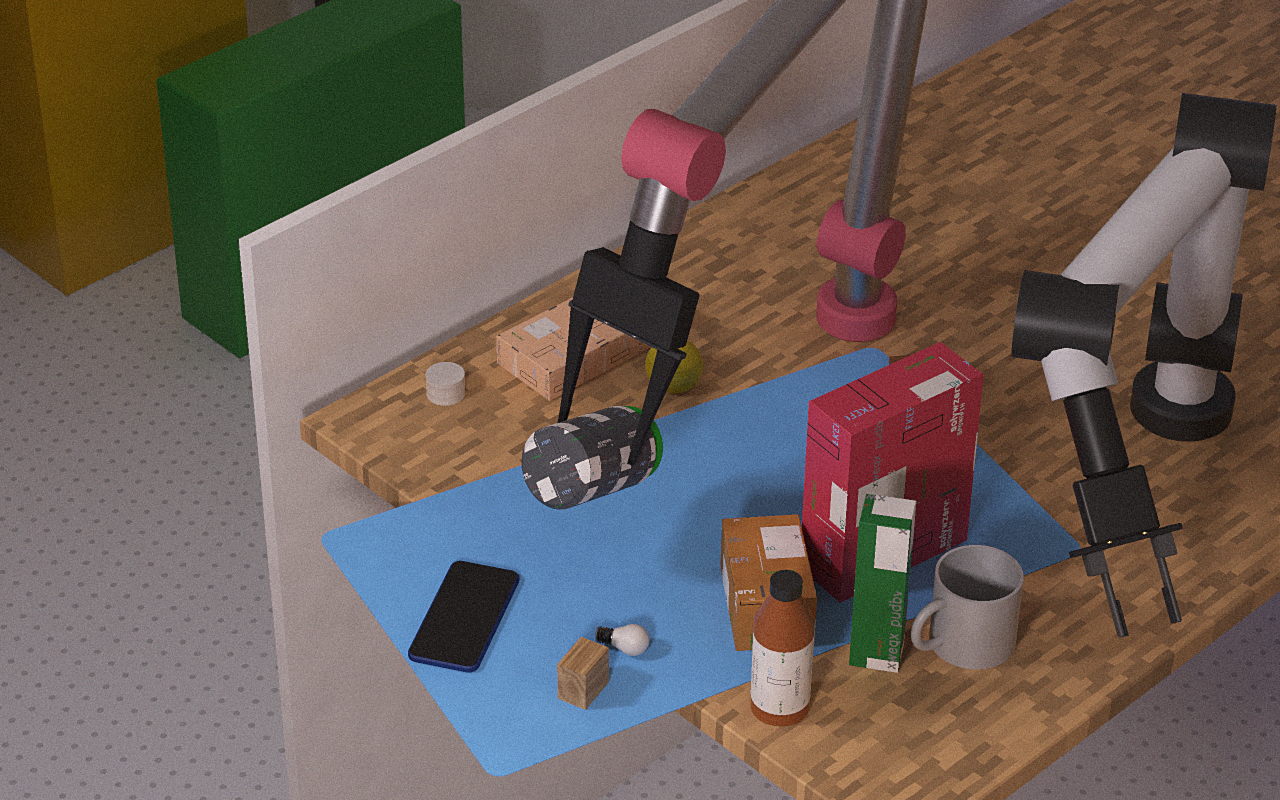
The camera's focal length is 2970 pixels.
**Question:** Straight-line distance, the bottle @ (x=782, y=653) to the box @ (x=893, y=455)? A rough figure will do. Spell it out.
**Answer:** twenty-four centimetres

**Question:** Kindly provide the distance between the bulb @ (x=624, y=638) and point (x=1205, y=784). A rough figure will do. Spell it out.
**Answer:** one hundred forty-seven centimetres

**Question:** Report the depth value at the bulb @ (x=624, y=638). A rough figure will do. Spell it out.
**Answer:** two hundred eighty-five centimetres

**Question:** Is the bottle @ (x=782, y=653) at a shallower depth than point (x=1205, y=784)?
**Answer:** yes

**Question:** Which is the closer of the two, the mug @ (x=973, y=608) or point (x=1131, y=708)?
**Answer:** the mug @ (x=973, y=608)

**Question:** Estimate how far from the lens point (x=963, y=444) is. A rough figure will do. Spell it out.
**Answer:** two hundred ninety-two centimetres

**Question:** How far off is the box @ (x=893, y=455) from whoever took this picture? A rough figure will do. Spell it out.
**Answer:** two hundred eighty-six centimetres

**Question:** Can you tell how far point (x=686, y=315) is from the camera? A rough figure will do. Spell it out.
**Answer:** two hundred eighty centimetres

